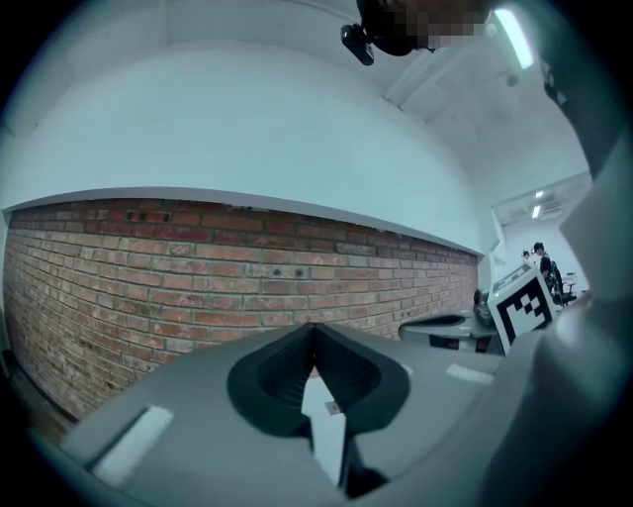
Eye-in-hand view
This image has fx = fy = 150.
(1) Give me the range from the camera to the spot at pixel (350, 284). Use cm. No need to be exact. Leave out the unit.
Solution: 65
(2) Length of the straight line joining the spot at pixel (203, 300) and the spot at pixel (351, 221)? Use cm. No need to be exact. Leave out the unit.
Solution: 65
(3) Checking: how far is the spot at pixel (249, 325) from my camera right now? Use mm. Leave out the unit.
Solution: 475
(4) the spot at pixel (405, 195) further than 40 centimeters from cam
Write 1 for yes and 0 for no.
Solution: 1
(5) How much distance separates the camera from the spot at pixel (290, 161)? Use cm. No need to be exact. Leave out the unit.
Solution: 47
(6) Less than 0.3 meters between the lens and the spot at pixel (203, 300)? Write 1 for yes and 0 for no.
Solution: 0
